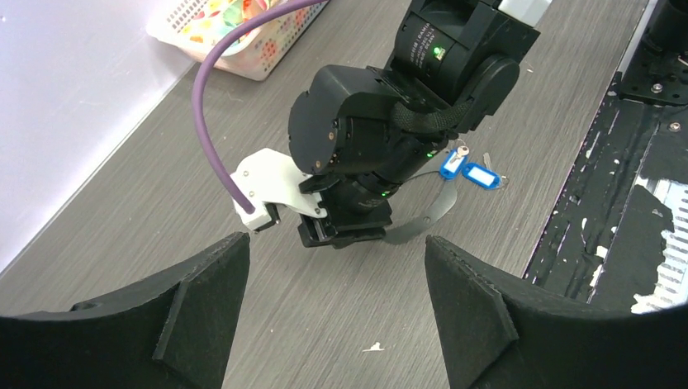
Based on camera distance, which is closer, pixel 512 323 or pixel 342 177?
pixel 512 323

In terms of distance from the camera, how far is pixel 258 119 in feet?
1.986

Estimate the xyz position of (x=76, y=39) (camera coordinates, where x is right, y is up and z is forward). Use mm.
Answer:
(-447, 259, 588)

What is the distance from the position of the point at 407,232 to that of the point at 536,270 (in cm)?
14.4

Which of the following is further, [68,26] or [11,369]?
[68,26]

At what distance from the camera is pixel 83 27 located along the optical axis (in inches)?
23.25

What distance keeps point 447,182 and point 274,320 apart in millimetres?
274

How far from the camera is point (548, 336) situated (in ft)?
0.199

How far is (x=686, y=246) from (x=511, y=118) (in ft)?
0.744

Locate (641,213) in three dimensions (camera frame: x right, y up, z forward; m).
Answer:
(0.311, -0.020, 0.371)

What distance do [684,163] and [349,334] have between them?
408 mm

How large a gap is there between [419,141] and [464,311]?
168 mm

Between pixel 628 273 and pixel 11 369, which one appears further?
pixel 628 273

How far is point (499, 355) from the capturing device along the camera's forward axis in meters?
0.080

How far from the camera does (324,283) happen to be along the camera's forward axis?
1.429 ft

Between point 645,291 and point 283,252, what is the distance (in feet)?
1.286

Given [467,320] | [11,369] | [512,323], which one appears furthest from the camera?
[467,320]

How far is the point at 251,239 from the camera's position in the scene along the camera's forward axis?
1.624 feet

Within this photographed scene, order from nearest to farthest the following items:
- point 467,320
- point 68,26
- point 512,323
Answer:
1. point 512,323
2. point 467,320
3. point 68,26

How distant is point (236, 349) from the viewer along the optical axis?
426 millimetres

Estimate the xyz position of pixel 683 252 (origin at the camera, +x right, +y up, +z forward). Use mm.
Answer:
(331, -57, 347)

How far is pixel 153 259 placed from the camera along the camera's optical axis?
0.527 meters

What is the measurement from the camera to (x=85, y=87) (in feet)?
2.044
